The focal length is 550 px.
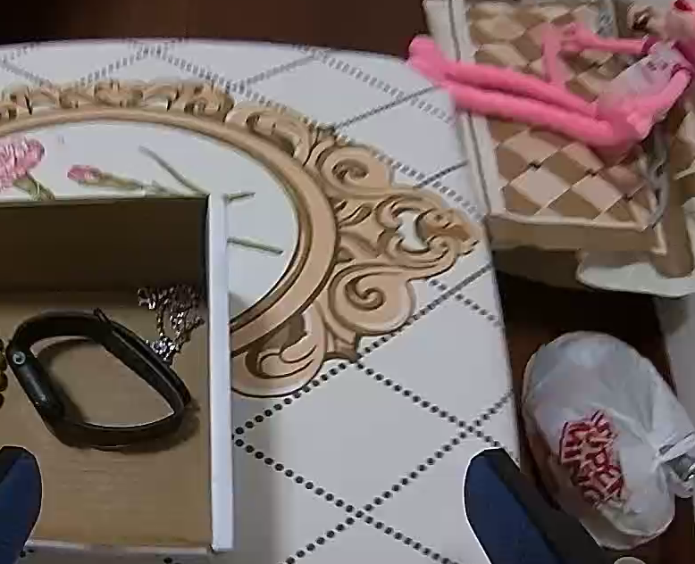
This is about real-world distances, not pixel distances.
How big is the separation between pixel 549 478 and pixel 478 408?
46.7cm

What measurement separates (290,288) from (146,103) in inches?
5.72

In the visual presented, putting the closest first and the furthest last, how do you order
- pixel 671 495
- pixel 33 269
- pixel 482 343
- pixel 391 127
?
pixel 33 269 < pixel 482 343 < pixel 391 127 < pixel 671 495

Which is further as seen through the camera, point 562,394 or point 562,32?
point 562,32

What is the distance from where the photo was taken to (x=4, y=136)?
0.269 m

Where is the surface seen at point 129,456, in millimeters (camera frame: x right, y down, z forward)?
(-88, 72, 206)

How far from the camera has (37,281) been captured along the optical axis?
0.219 metres

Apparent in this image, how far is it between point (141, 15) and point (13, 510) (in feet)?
3.777

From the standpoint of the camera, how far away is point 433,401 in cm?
24.7

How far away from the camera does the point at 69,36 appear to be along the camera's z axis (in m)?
0.936

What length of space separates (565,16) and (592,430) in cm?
62.9

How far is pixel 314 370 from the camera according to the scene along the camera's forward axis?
24.2cm

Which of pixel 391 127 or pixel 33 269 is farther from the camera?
pixel 391 127

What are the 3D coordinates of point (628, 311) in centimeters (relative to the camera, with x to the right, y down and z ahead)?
(46.1, 4.4, 81.4)

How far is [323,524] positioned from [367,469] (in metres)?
0.030

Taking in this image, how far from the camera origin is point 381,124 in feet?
1.055

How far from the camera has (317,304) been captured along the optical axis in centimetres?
25.8

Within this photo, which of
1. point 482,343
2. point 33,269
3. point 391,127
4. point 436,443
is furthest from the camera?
point 391,127

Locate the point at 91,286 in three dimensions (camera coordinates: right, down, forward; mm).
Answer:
(-114, 1, 229)

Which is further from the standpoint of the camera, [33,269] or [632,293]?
[632,293]

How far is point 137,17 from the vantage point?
0.992 m

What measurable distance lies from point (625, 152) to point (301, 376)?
26.28 inches

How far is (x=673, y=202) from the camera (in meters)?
0.673
